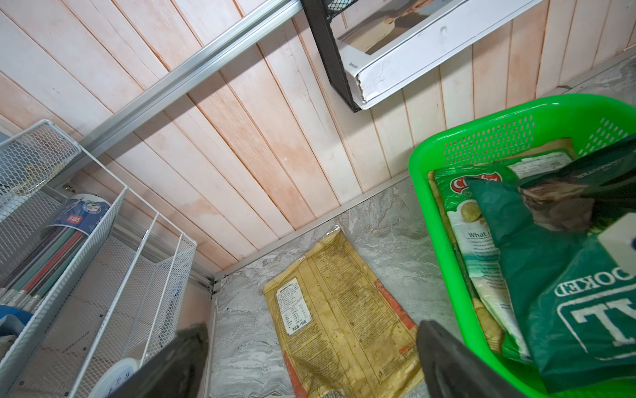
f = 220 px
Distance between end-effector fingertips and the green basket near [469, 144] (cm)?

41.3 cm

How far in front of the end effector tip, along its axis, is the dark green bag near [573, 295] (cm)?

9.0 cm

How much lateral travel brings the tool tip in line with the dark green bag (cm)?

Right: 25.0 cm

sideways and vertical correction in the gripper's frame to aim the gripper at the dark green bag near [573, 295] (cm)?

Right: 25.0 cm, down: 8.2 cm

